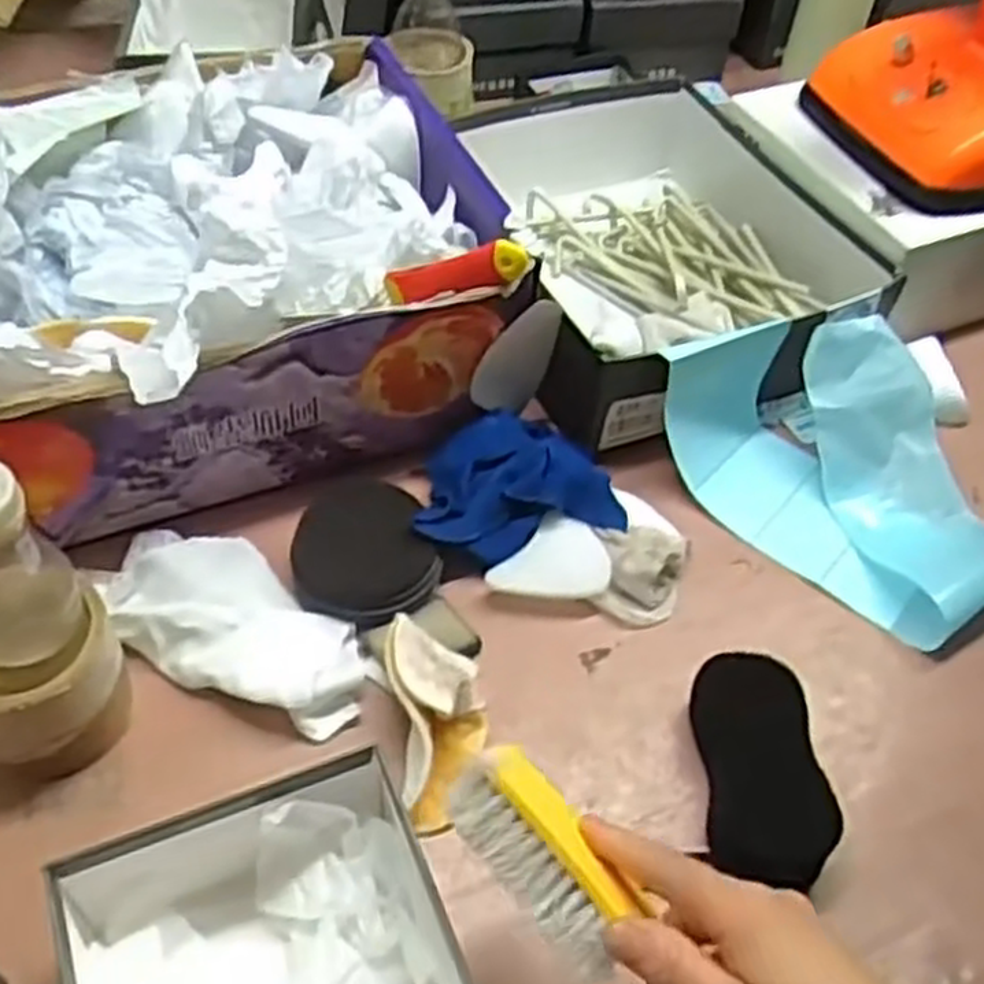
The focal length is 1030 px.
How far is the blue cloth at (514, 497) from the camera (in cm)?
68.0
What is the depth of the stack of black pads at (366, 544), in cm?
64.2
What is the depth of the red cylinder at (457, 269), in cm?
62.5
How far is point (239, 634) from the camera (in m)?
0.60
